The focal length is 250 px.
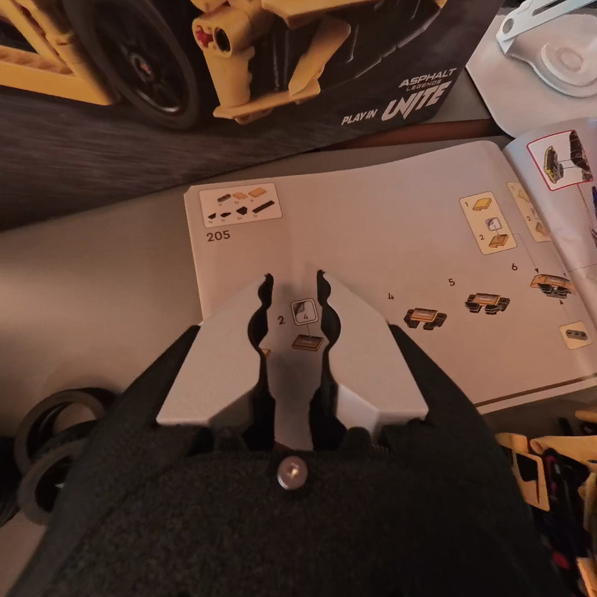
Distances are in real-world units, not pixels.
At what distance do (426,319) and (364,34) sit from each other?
0.558ft

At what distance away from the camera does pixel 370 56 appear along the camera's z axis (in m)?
0.150

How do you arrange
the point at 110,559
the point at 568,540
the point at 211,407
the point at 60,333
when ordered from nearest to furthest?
the point at 110,559 → the point at 211,407 → the point at 568,540 → the point at 60,333

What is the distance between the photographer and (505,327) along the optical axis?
0.170 meters

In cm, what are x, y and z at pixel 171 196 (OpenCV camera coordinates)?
(-9.0, -7.3, 17.8)

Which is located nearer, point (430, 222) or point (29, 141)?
point (29, 141)

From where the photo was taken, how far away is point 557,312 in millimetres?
171

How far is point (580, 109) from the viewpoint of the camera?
25.1cm

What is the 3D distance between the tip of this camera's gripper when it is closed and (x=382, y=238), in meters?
0.075

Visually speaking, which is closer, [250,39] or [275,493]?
[275,493]

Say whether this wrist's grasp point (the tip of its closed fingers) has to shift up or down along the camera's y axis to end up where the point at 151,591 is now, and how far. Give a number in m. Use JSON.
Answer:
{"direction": "down", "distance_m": 0.057}

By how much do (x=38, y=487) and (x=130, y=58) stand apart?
188mm

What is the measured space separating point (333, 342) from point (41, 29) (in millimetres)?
160

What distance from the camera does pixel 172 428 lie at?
0.061 metres

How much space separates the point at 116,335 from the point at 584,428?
30.4cm

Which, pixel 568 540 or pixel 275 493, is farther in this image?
pixel 568 540

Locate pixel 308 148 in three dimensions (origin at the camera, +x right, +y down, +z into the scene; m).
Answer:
(0.008, -0.117, 0.196)

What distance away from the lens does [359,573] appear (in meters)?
0.038

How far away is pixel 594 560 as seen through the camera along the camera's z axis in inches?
4.09

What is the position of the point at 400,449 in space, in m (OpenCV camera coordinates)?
(0.023, 0.035, 0.057)

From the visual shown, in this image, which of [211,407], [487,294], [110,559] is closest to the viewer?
[110,559]

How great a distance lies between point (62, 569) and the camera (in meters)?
0.041

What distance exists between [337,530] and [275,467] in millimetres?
15

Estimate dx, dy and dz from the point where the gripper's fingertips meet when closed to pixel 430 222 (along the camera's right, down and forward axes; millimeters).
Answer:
(99, -43, 35)

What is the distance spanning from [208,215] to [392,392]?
159 mm

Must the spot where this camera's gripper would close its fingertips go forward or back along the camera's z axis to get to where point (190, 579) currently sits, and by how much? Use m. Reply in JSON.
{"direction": "back", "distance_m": 0.115}

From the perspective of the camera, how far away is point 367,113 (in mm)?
188
